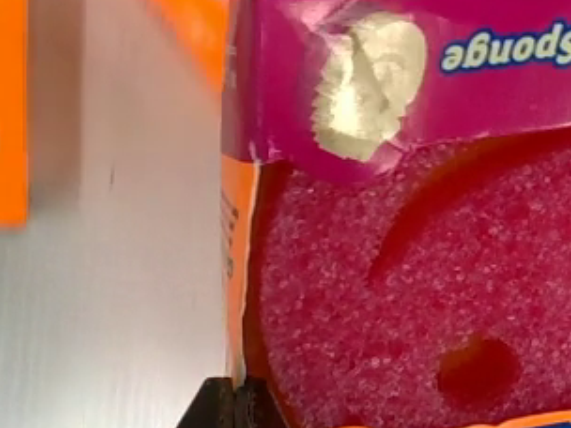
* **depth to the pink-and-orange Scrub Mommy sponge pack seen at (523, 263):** 13.5 cm.
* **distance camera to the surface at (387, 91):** 12.0 cm.
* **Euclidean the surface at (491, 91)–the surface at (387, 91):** 1.8 cm.
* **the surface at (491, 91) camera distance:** 12.5 cm.
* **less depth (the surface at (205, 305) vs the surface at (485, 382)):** The surface at (485, 382).
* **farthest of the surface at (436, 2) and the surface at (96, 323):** The surface at (96, 323).
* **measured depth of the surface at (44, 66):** 27.0 cm.
